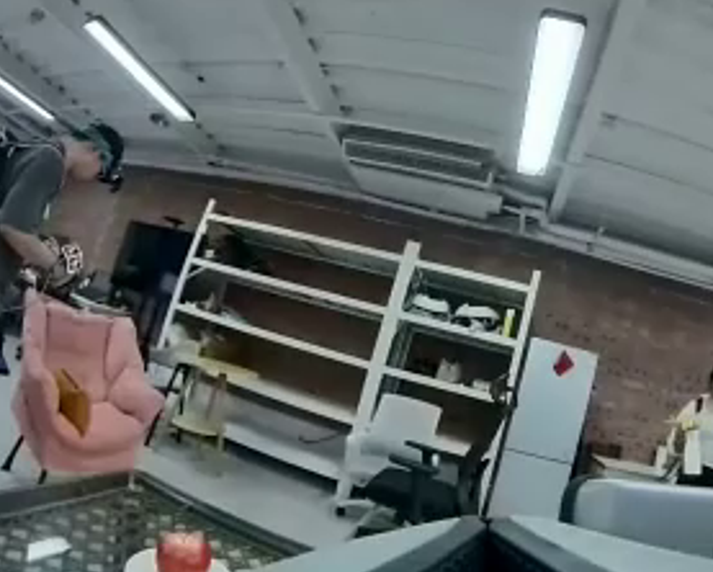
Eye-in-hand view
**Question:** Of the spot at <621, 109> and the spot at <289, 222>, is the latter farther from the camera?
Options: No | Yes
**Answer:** Yes

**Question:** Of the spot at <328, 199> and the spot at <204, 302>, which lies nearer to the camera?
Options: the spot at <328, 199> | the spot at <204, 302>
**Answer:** the spot at <204, 302>

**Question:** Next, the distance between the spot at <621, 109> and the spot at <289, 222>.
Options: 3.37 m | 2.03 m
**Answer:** 3.37 m

